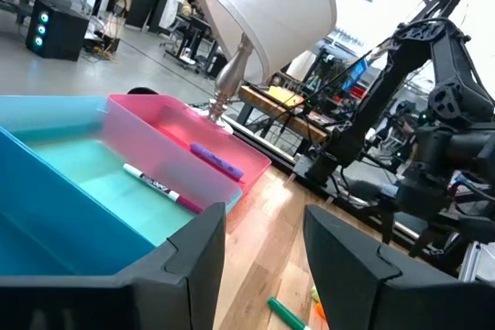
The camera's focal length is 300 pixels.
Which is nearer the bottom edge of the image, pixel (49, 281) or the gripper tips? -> pixel (49, 281)
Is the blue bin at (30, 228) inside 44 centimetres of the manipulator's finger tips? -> yep
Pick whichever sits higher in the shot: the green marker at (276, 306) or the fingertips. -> the fingertips
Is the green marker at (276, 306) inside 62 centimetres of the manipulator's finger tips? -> yep
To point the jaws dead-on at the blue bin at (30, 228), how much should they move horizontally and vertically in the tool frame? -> 19.8 centimetres left, 8.4 centimetres down
